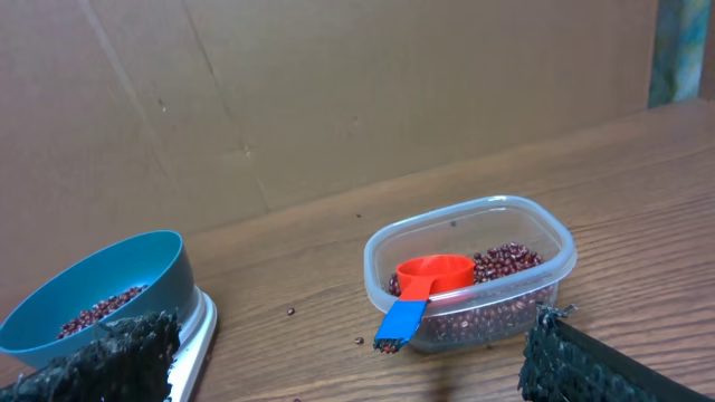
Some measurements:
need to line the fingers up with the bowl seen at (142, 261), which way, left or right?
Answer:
left
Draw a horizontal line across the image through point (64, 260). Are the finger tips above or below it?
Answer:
below
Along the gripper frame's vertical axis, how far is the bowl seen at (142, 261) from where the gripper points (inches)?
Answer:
down: 6.9
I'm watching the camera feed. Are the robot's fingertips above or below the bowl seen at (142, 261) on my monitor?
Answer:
below
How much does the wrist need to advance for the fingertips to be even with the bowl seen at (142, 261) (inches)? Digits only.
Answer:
11.3
